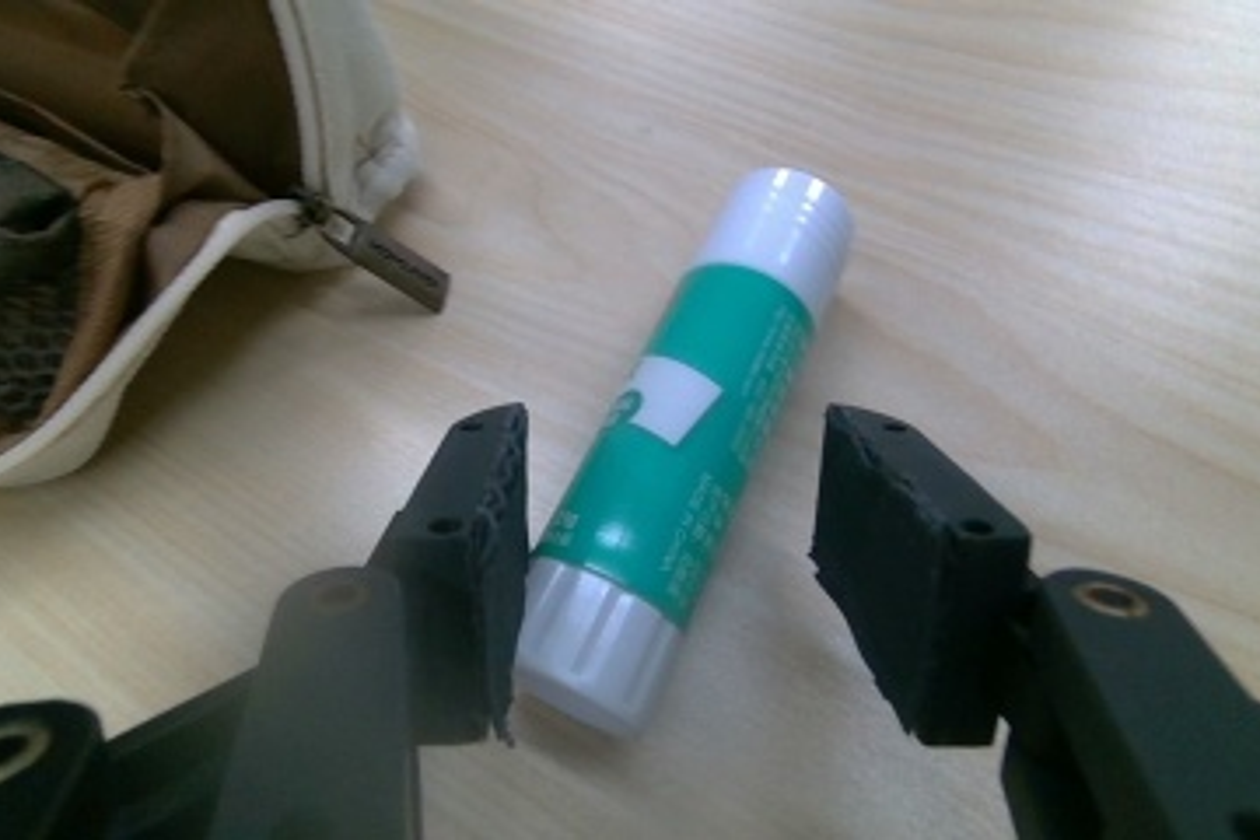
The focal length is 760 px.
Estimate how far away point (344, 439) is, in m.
0.141
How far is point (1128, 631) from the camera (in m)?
0.062
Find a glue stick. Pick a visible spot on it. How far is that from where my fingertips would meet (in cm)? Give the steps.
Where the fingertips would meet: at (668, 463), depth ≈ 11.2 cm
Glue stick: at (691, 453), depth ≈ 11.1 cm
Forward = object depth − fingertip depth = 11.1 − 11.2 = -0.1 cm
Right of the fingertips ≈ 0.3 cm
Down from the fingertips ≈ -0.2 cm
Total distance = √(forward² + right² + down²) = √((-0.1)² + 0.3² + (-0.2)²) = 0.4 cm
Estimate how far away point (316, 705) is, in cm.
5.4
